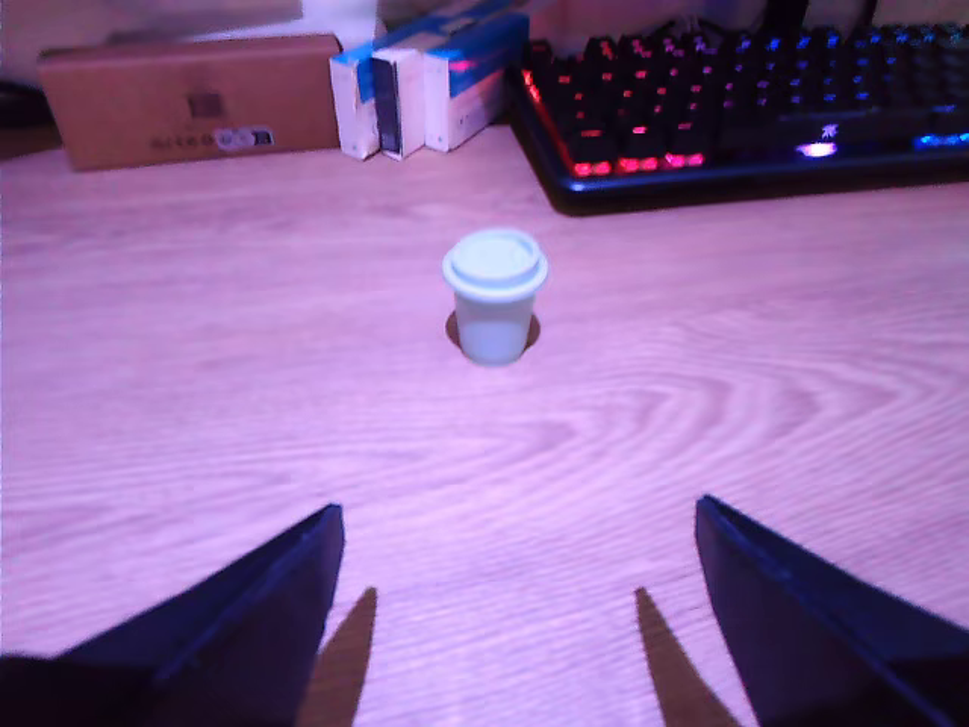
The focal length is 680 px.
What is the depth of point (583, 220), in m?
0.337
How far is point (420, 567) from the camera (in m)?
0.191
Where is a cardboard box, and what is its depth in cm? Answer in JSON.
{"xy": [188, 99], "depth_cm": 35.1}
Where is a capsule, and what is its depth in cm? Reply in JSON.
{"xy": [492, 296], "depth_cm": 22.5}
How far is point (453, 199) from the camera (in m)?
0.351
